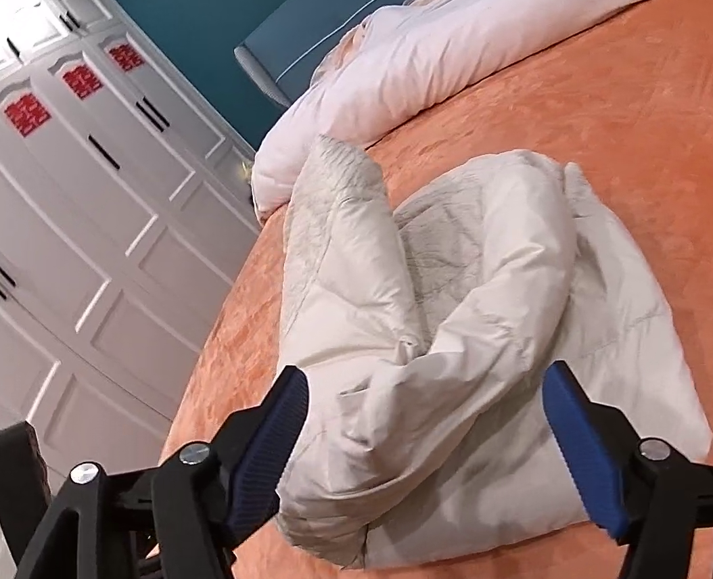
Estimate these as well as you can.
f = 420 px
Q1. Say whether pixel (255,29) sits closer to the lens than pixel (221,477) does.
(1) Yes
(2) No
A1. 2

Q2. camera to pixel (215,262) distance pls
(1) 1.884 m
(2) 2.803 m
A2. 1

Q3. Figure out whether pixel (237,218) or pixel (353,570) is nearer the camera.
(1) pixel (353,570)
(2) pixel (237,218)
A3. 1

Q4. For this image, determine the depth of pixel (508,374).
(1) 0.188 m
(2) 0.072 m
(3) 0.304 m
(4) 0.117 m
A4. 1

